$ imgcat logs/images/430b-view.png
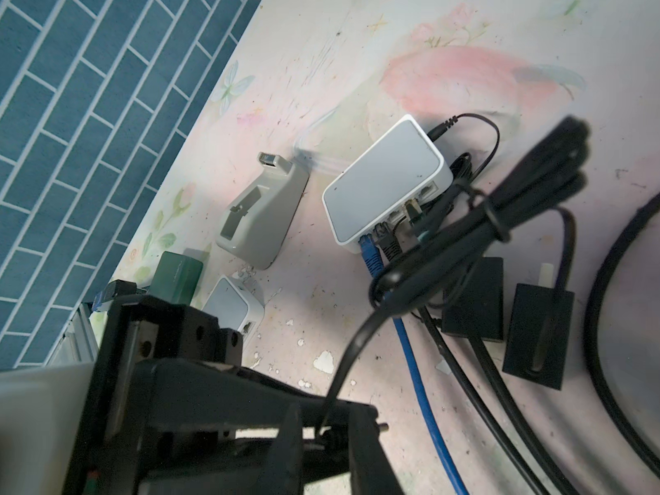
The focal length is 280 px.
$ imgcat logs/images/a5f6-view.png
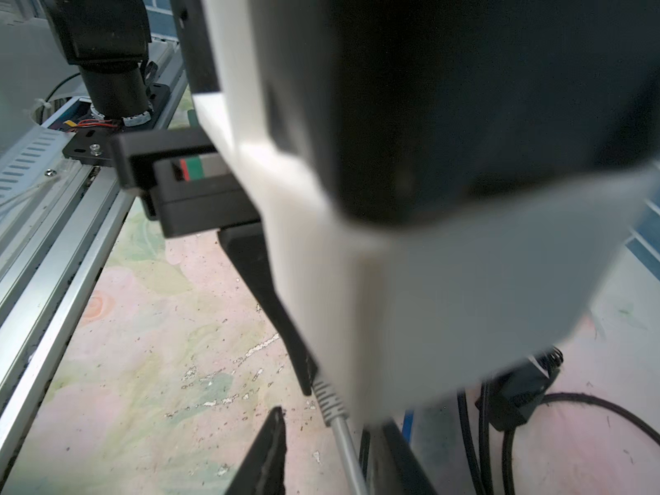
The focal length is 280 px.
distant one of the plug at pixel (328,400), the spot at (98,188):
The spot at (98,188)
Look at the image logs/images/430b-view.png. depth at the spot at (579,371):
16cm
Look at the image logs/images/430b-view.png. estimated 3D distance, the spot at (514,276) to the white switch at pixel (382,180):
12cm
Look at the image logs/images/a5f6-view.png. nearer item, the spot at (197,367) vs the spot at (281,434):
The spot at (281,434)
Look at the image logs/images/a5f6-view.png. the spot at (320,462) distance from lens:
19cm
